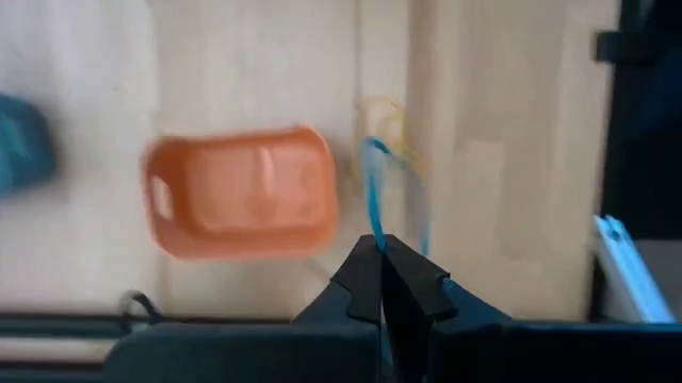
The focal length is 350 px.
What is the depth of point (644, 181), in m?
0.322
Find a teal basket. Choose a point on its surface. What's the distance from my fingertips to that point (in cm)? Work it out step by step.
Where the fingertips would meet: at (375, 255), depth ≈ 11.0 cm
Teal basket: at (27, 152), depth ≈ 30.1 cm
Forward = object depth - fingertip depth = 30.1 - 11.0 = 19.1 cm
Right of the fingertips ≈ -28.9 cm
Down from the fingertips ≈ -5.6 cm
Distance = √(forward² + right² + down²) = √(19.1² + (-28.9)² + (-5.6)²) = 35.1 cm
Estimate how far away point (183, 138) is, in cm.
30.9
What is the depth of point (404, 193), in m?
0.332
